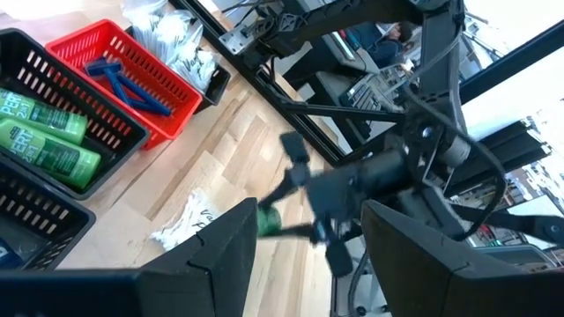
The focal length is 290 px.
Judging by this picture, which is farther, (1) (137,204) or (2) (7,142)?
(1) (137,204)

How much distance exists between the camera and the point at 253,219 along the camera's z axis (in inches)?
3.65

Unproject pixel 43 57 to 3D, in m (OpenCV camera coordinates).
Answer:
(-0.238, -0.103, 0.279)

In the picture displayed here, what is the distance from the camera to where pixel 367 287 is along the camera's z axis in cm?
213.6

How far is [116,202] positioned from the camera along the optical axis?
0.311m

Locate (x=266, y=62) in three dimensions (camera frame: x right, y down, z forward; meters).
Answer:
(-0.041, -0.228, 0.653)

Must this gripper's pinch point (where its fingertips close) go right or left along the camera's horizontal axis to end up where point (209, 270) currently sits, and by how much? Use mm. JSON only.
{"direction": "left", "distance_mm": 25}

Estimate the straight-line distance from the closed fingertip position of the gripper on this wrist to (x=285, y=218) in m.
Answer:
0.409

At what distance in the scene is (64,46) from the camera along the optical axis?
0.996 feet

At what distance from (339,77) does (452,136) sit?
29.48 inches

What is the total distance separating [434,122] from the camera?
312 millimetres

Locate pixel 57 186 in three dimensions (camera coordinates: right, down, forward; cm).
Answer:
(-18.4, 2.0, 22.9)

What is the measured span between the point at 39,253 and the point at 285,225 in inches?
13.30

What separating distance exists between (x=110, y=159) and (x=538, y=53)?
710 mm

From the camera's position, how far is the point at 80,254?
0.263 metres

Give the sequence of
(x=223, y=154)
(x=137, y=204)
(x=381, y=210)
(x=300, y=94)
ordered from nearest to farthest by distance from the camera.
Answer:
1. (x=381, y=210)
2. (x=137, y=204)
3. (x=223, y=154)
4. (x=300, y=94)

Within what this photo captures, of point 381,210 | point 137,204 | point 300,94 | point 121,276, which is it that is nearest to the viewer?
point 121,276

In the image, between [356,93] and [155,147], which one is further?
[356,93]

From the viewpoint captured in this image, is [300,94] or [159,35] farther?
[300,94]

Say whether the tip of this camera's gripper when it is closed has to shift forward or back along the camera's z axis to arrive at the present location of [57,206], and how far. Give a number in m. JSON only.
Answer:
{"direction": "forward", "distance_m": 0.123}

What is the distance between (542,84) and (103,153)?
4.389 meters

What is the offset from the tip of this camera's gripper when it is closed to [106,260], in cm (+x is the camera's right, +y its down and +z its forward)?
(-18.4, 7.7, 16.6)

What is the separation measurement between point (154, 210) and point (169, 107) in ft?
0.525

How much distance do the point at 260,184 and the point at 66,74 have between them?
31.2 centimetres

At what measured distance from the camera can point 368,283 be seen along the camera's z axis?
2.156m

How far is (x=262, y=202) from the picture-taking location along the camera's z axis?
37.5 cm

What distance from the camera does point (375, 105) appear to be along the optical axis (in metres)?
1.061
